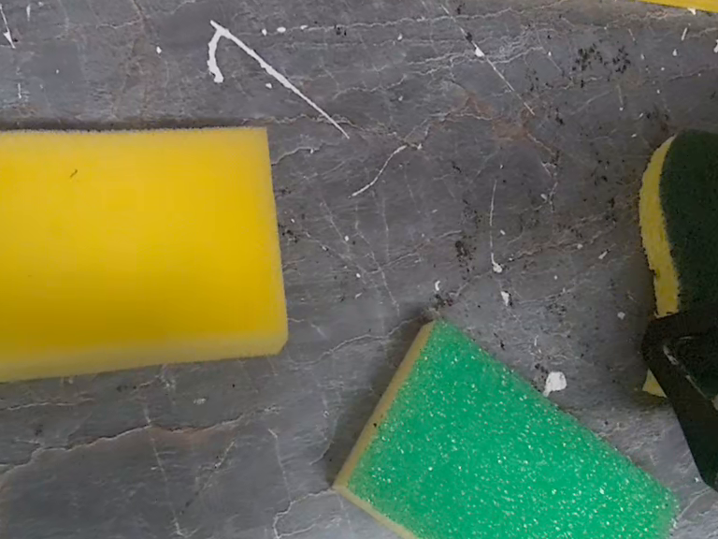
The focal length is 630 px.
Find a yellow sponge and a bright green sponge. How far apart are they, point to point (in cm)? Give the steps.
Yellow sponge: at (117, 254), depth: about 19.9 cm
Bright green sponge: at (507, 491), depth: about 22.4 cm
Offset in the image plane: about 15.1 cm
Depth offset = 22.4 - 19.9 = 2.5 cm
Distance = sqrt(offset in the image plane^2 + depth offset^2) = sqrt(15.1^2 + 2.5^2) = 15.3 cm
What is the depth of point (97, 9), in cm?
24.5
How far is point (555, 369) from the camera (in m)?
0.261
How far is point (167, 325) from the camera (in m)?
0.199
